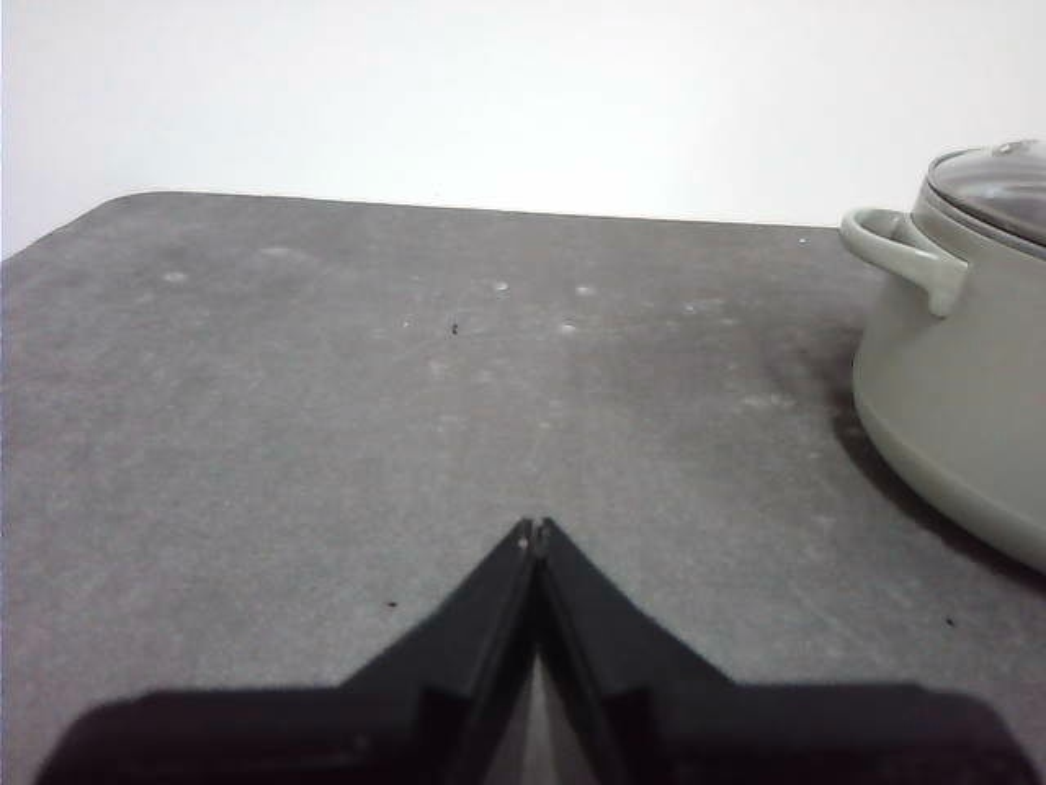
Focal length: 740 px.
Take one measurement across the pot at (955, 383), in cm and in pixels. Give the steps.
Physical size ≈ 16.9 cm
Edge pixels: (943, 154), (943, 512)
Size in the image = 512 - 154 = 358 px
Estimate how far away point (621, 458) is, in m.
0.379
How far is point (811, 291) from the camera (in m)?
0.595
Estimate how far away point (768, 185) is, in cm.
73.4
